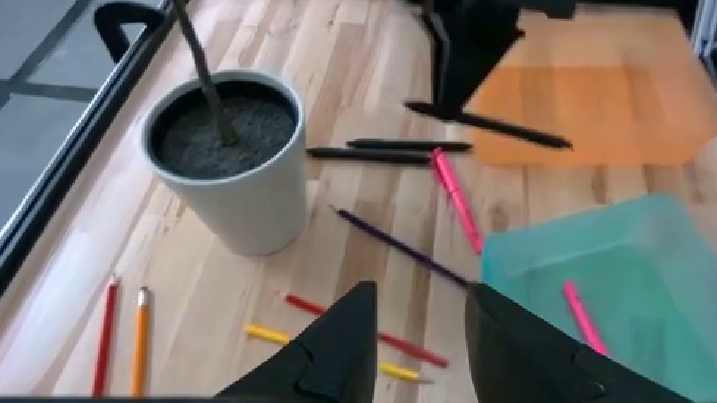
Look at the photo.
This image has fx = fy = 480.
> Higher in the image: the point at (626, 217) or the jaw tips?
The point at (626, 217) is higher in the image.
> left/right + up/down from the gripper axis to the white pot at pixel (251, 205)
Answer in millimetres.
The in-plane displacement from the gripper axis to the white pot at pixel (251, 205) amounts to 122mm to the left and 64mm down.
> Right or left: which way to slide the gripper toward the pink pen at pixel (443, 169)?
The pink pen at pixel (443, 169)? right.
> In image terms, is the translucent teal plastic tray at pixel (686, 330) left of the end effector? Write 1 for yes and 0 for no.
0
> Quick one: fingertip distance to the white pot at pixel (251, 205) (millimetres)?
The white pot at pixel (251, 205) is 309mm away.
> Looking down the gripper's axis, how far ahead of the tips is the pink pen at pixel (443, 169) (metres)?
Close to 0.414m.
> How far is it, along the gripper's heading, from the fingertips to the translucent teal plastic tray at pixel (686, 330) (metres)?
0.270m from the fingertips.
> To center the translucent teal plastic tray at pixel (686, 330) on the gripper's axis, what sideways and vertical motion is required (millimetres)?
It's 259mm to the right and 179mm down in the gripper's frame.
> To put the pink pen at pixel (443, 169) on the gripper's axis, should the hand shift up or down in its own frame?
In the gripper's frame, the vertical direction toward the pink pen at pixel (443, 169) is down.
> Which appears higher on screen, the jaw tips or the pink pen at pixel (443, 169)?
The pink pen at pixel (443, 169) is higher in the image.
